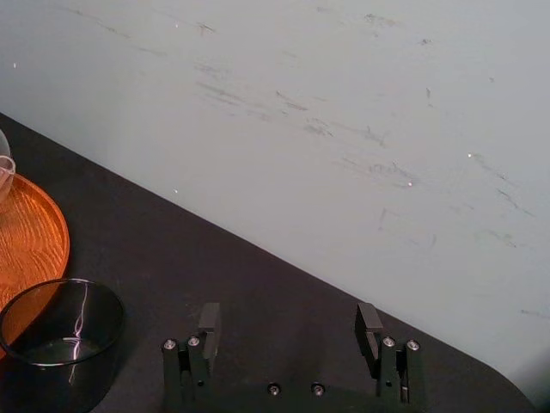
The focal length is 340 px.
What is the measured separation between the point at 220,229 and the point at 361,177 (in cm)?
19.0

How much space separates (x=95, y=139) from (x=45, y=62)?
0.392ft

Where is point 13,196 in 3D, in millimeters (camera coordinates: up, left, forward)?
(16, 276, 351)

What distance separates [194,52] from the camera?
389mm

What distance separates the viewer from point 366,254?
402mm

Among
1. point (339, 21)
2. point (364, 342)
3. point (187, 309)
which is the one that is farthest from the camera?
point (339, 21)

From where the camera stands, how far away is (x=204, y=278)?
35.2cm

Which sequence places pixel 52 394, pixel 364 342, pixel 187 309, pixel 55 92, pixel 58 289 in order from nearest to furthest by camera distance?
pixel 364 342, pixel 52 394, pixel 58 289, pixel 187 309, pixel 55 92

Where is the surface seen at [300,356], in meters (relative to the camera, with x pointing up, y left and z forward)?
(-0.132, -0.021, 0.307)

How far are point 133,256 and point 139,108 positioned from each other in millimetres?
203

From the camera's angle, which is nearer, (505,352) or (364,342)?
(364,342)

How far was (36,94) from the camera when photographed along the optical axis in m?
0.48

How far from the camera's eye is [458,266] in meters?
0.37

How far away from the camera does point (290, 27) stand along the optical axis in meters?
0.35

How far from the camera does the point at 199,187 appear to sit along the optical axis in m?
0.44

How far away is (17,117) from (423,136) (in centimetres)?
56.3

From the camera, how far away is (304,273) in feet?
1.39

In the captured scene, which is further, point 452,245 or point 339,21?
point 452,245

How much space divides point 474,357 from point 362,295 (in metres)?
0.15

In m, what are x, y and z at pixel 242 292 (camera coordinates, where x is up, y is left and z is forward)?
(-0.084, 0.036, 0.354)

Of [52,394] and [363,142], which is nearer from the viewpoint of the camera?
[52,394]

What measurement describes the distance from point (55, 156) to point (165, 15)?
23.8 centimetres

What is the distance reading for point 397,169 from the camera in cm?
36.1
